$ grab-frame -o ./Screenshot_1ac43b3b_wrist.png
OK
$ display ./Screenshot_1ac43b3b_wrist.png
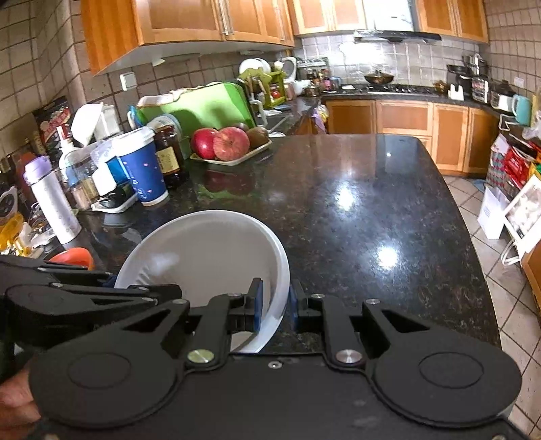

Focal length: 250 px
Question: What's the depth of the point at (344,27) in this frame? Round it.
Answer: 7 ft.

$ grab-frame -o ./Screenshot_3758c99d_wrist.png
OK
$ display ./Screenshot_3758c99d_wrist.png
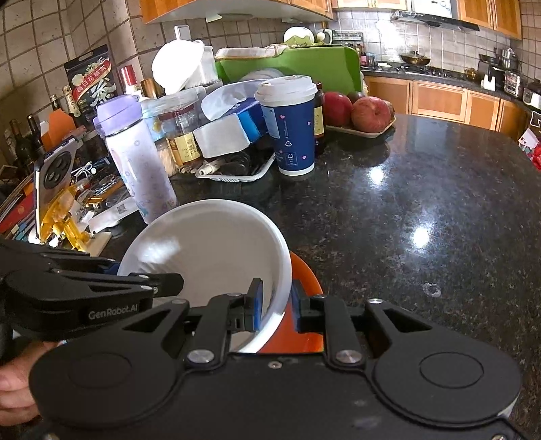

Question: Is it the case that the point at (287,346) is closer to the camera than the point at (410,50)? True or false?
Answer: True.

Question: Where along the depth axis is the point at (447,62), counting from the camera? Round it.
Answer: 7 ft.

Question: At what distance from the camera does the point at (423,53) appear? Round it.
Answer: 7 ft.

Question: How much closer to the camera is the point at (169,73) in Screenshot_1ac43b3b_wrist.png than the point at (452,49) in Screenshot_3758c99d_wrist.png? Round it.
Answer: 2 ft.

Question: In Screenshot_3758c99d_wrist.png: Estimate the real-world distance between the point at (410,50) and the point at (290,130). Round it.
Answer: 10 ft.

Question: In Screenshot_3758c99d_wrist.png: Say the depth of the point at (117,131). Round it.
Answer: 1 ft.

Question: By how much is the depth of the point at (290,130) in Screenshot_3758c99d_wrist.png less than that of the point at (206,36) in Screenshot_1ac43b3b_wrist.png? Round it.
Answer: 2 ft.

